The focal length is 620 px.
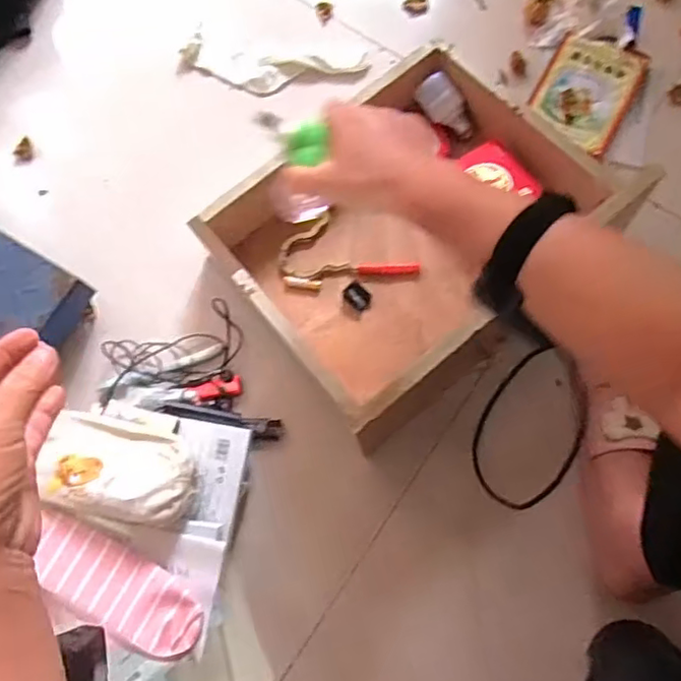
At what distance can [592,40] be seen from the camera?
2.590 ft

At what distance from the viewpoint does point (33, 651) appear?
0.288 m

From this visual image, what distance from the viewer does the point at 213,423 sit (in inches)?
25.97

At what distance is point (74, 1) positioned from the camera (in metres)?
0.833

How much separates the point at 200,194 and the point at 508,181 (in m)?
0.388

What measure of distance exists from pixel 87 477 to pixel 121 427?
0.214 ft

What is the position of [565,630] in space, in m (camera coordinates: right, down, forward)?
(0.239, 0.308, 0.653)

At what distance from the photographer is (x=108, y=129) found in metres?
0.796

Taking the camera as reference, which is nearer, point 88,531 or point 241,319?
point 88,531

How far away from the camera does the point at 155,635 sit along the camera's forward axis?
55.0 centimetres

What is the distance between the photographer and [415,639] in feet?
2.220

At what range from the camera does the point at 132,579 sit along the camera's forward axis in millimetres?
583

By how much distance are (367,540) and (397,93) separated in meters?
0.514

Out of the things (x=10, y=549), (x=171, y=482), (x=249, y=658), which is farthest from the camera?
(x=249, y=658)

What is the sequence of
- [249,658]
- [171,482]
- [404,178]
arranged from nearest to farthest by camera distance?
[404,178]
[171,482]
[249,658]

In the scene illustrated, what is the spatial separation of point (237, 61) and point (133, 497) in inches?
22.23

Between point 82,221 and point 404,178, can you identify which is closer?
point 404,178

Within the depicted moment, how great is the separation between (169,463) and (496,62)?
0.641m

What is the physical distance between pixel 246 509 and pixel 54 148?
51.6 cm

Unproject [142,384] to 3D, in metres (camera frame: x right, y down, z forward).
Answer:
(-0.228, 0.051, 0.710)

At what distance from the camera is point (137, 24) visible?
2.674 ft

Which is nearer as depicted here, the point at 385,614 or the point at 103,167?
the point at 385,614

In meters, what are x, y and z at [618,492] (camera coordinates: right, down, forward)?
(0.285, 0.156, 0.632)
